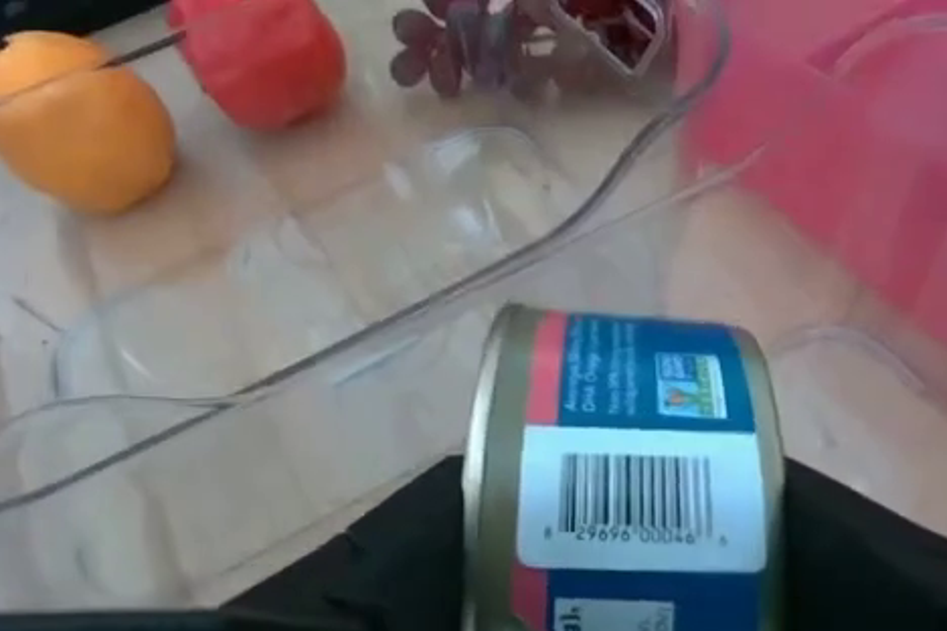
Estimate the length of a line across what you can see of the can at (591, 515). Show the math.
Real size ≈ 4.1 cm
Edges: (466, 515), (778, 515)
Size in the image = 778 - 466 = 312 px
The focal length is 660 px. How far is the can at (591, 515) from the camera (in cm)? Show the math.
Depth = focal length * real size / size in the image = 660 * 4.1 / 312 = 8.7 cm
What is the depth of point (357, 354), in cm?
25.1
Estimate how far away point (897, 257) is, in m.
0.22
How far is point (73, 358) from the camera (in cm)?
27.0
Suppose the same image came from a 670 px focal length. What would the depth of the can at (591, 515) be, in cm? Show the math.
Depth = focal length * real size / size in the image = 670 * 4.1 / 312 = 8.8 cm
